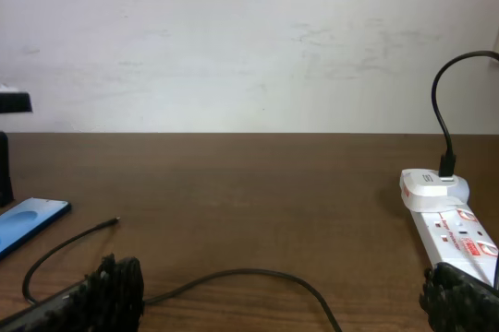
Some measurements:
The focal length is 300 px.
| white adapter position in the image | column 434, row 188 |
